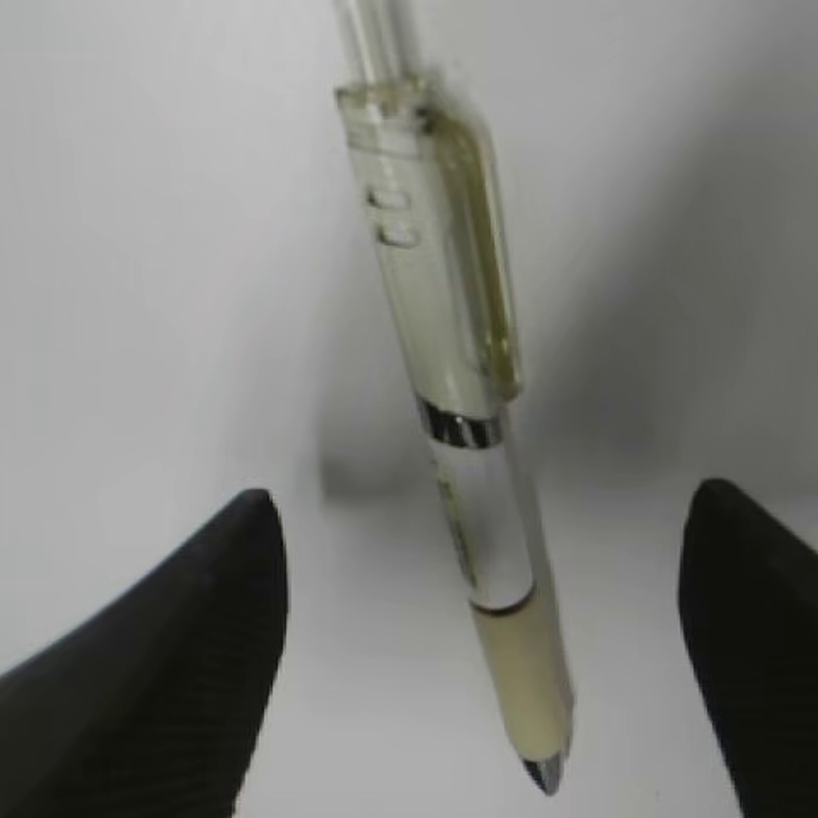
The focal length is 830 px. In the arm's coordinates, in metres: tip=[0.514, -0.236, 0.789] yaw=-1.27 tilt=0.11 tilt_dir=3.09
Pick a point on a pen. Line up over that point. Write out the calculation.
Pen: pixel (420, 157)
Spot straight below the gripper: (487, 520)
Offset right in the image: about -0.009 m
Offset up in the image: about 0.055 m
Image right, in the arm's axes = (cos(yaw), sin(yaw)) = (cos(-1.27), sin(-1.27)) = (0.296, -0.955)
Image up, in the arm's axes = (-sin(yaw), cos(yaw)) = (0.955, 0.296)
Move = offset right * image right + offset up * image up = -0.009 * (0.296, -0.955) + 0.055 * (0.955, 0.296) = (0.050, 0.025) m
Target = tip + move = (0.514, -0.236) + (0.050, 0.025) = (0.564, -0.211) m
Distance to move = sqrt(0.050^2 + 0.025^2) = 0.056 m
Lined up to begin with (within 0.02 m)? 0.056 >= 0.02, so no
